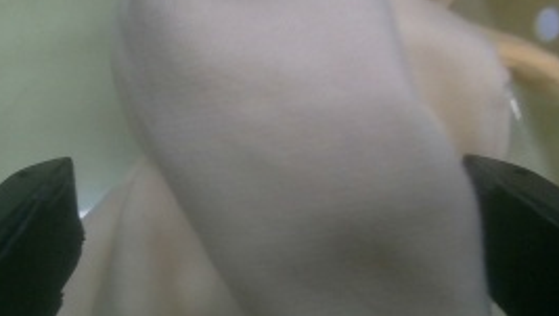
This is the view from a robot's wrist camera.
Tell me whether the cream cloth at (300, 160) is closer to the camera than the surface at (74, 13). (yes/no) yes
Tell me the distance between the surface at (365, 122) and the cream cloth at (300, 160). around 1.2 centimeters
i need the depth for the surface at (365, 122) around 7.5 centimeters
What is the depth value of the surface at (346, 78)? around 7.7 centimeters
Say the depth of the surface at (302, 126). around 7.4 centimeters
Taking depth into account, what's the distance between the surface at (396, 189) and the surface at (539, 277)? around 2.6 centimeters
Between the surface at (302, 126) and the surface at (428, 229), what's the distance? around 2.7 centimeters
Need depth of the surface at (428, 229) from the camera. around 7.9 centimeters
